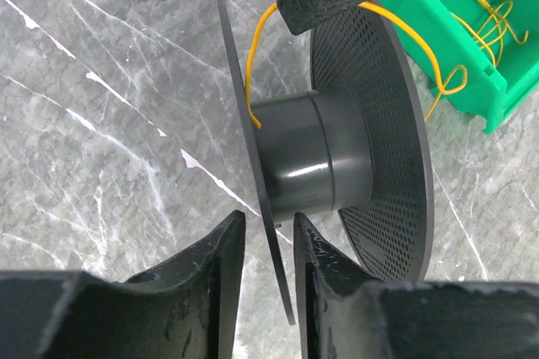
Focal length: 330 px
Determine whether the spool seen at (340, 152) is positioned to the right of the gripper in the frame. (Y/N) Answer: Y
what's the forward distance to the spool seen at (340, 152) from the fingertips along the gripper's pointing direction
Use mm. Answer: around 44 mm
